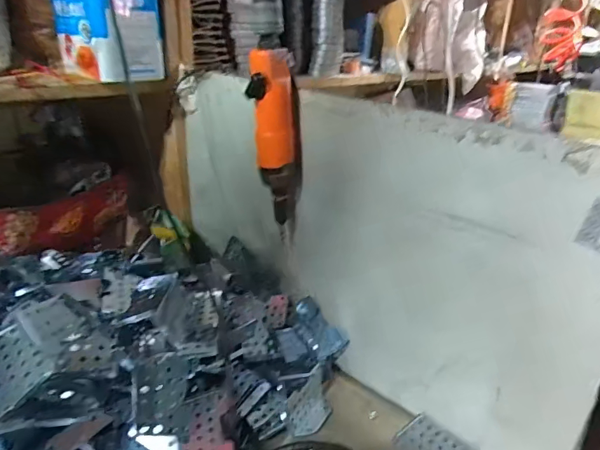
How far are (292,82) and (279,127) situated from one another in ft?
0.160

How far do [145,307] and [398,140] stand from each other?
0.294 meters

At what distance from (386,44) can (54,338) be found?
1040 millimetres

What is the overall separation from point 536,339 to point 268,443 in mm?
275

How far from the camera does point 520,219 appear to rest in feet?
1.115

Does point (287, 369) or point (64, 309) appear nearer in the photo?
point (64, 309)

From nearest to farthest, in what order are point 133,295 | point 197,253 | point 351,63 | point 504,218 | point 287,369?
point 504,218 < point 133,295 < point 287,369 < point 197,253 < point 351,63

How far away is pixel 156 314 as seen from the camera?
45.3 cm

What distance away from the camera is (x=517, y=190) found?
33.3 centimetres

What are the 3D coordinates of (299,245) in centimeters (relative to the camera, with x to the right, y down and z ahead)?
(0.0, 2.4, 53.8)

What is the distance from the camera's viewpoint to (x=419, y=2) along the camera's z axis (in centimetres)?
116.3

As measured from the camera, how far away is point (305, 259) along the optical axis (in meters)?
0.538

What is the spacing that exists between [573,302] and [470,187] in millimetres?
120

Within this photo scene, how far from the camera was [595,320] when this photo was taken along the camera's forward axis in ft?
1.041

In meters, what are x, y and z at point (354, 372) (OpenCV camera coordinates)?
(0.067, 0.179, 0.536)

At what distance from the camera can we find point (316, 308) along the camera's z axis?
1.836 feet

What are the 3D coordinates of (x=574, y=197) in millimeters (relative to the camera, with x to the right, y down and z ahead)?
(196, -19, 301)

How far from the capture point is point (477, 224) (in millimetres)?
368

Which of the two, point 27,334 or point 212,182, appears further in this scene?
point 212,182

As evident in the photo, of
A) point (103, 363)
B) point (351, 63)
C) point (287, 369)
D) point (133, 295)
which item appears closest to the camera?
point (103, 363)

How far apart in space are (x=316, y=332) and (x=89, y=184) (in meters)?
0.361

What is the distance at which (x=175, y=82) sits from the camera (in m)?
0.637

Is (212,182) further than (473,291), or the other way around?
(212,182)
